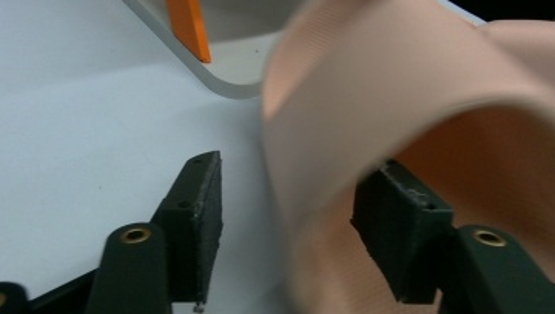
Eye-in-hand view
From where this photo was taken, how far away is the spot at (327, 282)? 116 mm.
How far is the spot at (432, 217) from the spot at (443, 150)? About 98 mm.
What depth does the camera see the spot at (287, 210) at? Looks like 100 mm.
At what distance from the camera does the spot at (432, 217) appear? I'd say 71 mm.
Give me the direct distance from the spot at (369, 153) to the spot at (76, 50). My estimate is 210 mm.
